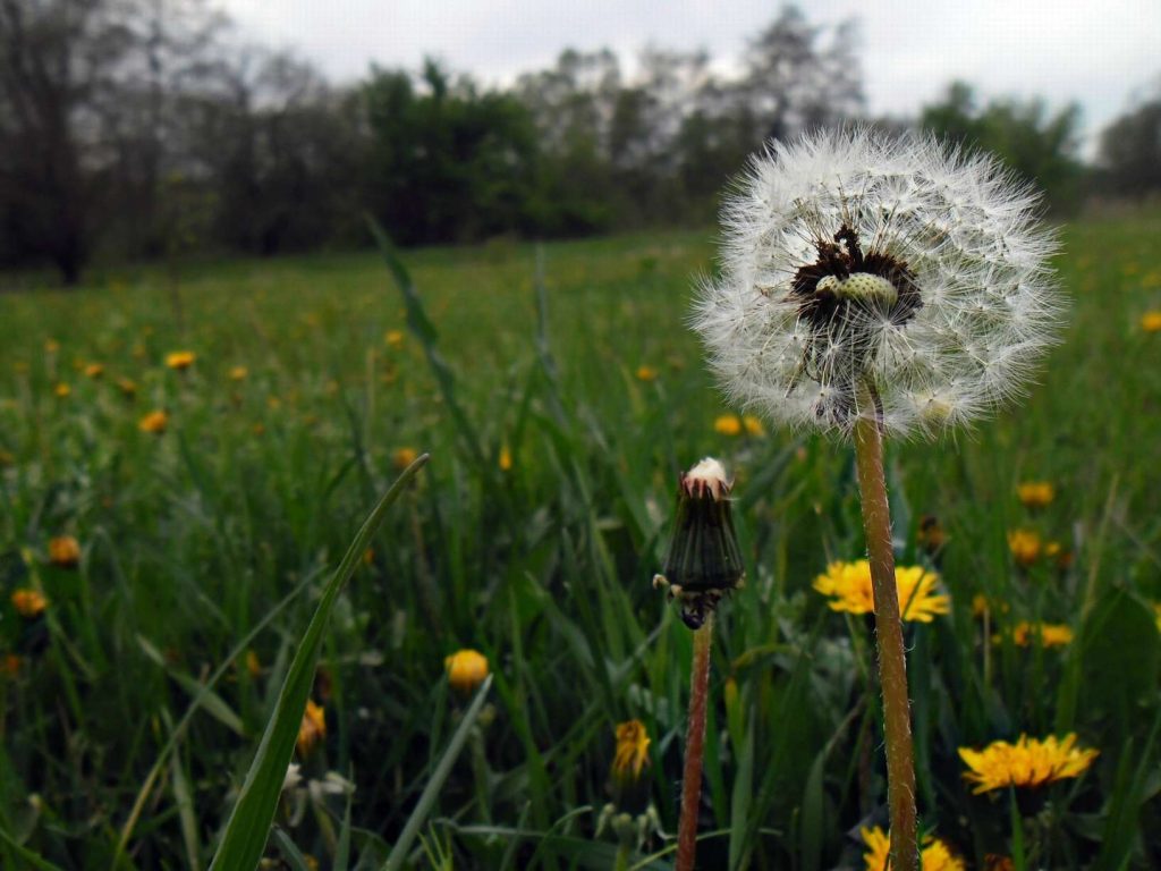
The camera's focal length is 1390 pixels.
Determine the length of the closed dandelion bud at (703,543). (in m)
0.023m
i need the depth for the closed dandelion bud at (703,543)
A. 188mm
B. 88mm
A. 188mm
